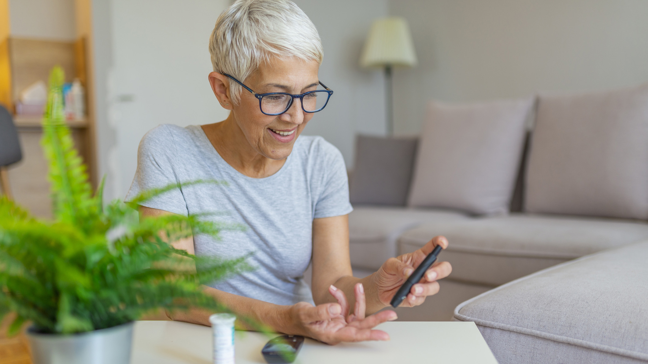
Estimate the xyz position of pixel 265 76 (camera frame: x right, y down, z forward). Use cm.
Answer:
(-11, -20, 91)

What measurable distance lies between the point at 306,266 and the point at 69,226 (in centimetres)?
76

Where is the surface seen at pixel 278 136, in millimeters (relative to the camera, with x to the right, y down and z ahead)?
(-90, -90, 968)

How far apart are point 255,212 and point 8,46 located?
11.1 ft

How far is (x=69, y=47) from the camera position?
3703 millimetres

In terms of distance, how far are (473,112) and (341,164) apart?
58.5 inches

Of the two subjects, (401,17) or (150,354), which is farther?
(401,17)

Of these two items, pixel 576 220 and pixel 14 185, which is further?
pixel 14 185

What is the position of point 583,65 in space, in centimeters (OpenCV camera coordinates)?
(150, -68, 285)

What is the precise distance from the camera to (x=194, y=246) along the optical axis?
1014mm

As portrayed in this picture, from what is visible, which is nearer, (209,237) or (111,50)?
(209,237)

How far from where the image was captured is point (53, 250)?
41 cm

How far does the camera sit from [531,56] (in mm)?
3068

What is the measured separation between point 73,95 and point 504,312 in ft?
11.2

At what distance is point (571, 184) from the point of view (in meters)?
2.02

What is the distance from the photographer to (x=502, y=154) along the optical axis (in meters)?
2.30

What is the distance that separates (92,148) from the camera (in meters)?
3.47

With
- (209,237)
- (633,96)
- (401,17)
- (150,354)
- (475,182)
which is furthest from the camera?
(401,17)

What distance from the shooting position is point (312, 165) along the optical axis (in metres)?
1.12

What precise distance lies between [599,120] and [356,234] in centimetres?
109

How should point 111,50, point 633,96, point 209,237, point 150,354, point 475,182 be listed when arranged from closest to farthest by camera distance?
point 150,354 < point 209,237 < point 633,96 < point 475,182 < point 111,50

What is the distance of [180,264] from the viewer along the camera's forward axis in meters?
0.44

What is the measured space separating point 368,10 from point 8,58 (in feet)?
8.89
